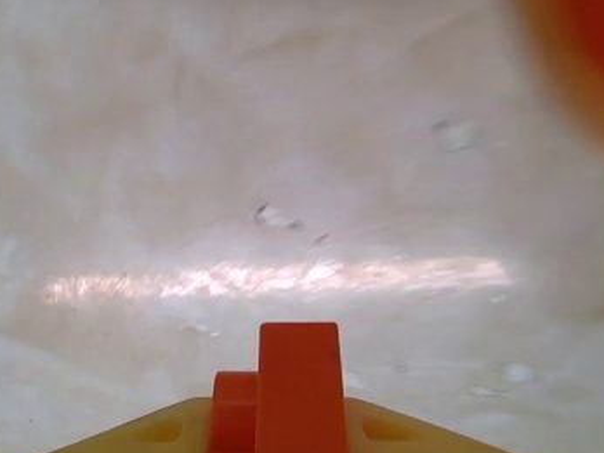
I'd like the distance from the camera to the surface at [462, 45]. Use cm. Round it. Its depth is about 16 centimeters.
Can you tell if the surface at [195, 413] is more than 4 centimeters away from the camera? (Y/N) Y.
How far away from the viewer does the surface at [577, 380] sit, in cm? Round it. Its depth is about 20 centimeters.
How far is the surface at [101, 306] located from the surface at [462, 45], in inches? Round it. I get 5 inches.
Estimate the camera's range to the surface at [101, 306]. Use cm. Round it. Around 20 centimeters.
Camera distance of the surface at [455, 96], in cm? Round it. Estimated at 17 centimeters.
